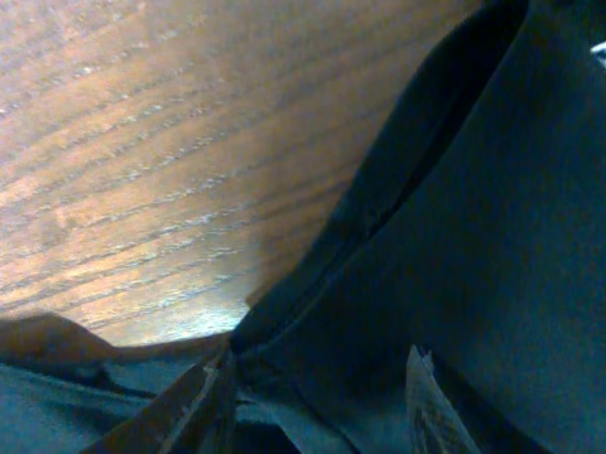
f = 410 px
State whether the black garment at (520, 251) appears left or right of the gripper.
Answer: Right.
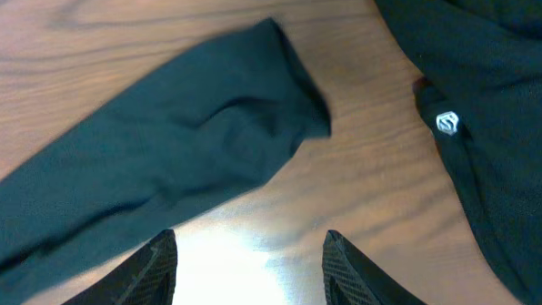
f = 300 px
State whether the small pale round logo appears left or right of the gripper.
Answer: Right.
